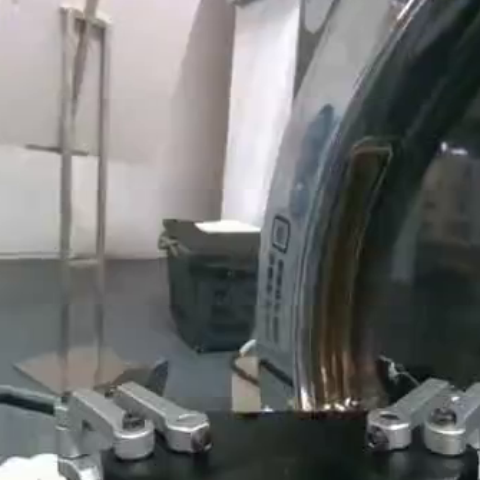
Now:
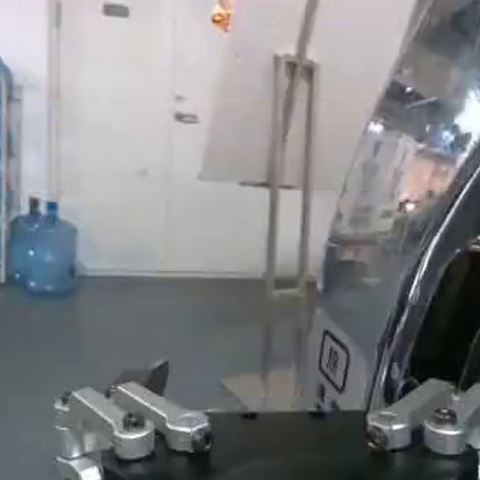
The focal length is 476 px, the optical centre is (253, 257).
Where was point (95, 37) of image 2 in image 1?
out of view
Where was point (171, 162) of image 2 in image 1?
out of view
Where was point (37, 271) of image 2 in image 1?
out of view
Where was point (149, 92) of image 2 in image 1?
out of view
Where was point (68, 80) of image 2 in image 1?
out of view
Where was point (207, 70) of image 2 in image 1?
out of view
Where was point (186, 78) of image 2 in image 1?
out of view
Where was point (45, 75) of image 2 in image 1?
out of view
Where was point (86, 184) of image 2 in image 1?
out of view
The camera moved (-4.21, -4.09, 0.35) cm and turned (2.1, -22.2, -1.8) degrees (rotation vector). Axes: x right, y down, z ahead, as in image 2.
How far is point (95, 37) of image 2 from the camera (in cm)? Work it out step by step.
Same point in image 1: out of view, so can't triangulate
Estimated depth ~ 305.7 cm
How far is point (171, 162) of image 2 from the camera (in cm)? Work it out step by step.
Same point in image 1: out of view, so can't triangulate
Estimated depth ~ 324.7 cm
